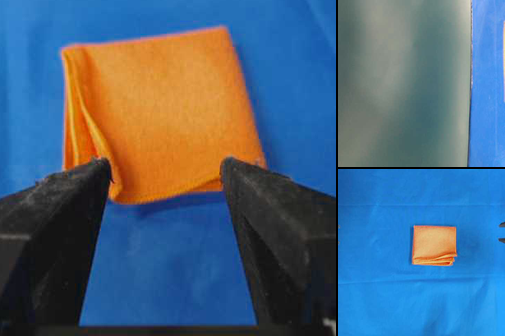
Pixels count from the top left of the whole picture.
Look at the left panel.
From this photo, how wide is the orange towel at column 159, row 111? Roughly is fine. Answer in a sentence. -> The span of the orange towel at column 159, row 111 from edge to edge is 14 centimeters.
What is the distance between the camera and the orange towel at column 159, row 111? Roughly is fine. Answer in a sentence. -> The camera is separated from the orange towel at column 159, row 111 by 40 centimeters.
